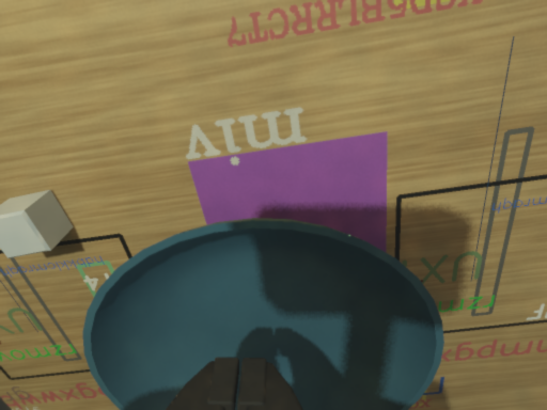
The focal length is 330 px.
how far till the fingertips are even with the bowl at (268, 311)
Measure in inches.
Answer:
1.9 in
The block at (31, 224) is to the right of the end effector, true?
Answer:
Nope
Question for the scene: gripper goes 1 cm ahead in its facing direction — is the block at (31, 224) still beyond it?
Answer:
Yep
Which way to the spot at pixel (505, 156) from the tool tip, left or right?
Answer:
Right
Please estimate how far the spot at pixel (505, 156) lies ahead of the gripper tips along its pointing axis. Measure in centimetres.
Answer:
5.3 cm
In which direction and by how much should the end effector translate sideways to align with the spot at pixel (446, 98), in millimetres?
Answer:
Right by 71 mm
